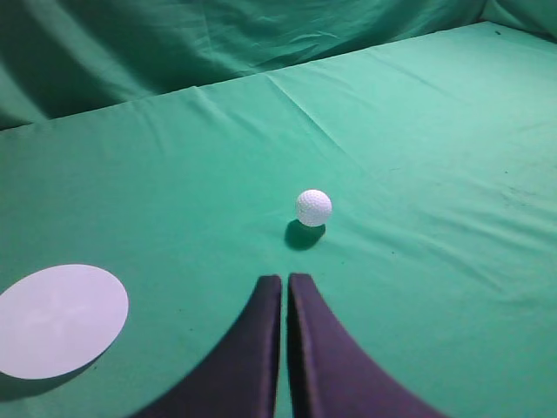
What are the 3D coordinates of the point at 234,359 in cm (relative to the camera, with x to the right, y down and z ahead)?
(-0.8, 2.9, 7.6)

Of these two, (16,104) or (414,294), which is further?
(16,104)

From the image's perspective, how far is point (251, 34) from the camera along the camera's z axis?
2.541 feet

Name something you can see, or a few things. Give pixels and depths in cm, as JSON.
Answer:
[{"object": "flat white round plate", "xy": [58, 320], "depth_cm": 37.8}]

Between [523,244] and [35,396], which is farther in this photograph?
[523,244]

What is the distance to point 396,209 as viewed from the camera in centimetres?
47.8

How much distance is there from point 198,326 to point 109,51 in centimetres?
50.3

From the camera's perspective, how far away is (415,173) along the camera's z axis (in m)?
0.527

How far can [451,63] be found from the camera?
2.532 ft

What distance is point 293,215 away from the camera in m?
0.479

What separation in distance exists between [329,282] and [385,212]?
117 millimetres

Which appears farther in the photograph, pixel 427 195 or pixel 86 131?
pixel 86 131

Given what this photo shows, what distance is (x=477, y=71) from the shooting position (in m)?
0.742

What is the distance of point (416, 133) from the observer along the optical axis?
23.54 inches

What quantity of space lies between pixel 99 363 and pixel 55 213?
0.220 meters

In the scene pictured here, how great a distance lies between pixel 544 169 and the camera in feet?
1.709

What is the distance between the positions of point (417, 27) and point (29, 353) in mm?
878

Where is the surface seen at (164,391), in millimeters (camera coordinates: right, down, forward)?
(-88, 152, 333)
